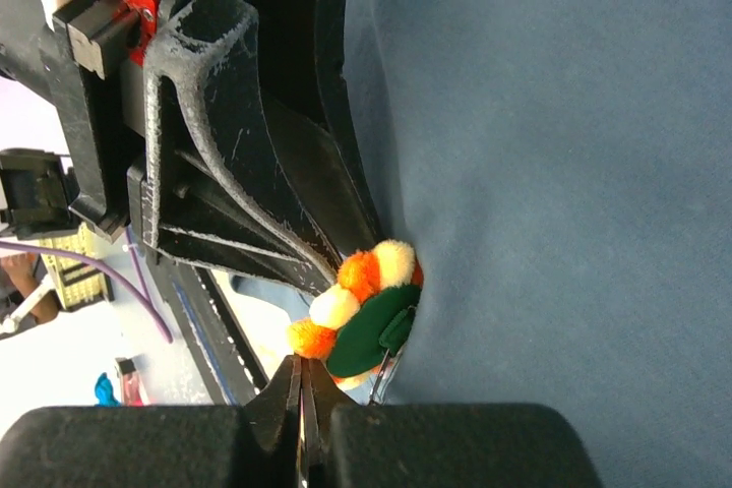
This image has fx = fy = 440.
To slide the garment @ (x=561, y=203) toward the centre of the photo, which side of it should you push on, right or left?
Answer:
Right
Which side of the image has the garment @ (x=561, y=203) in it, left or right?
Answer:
Right
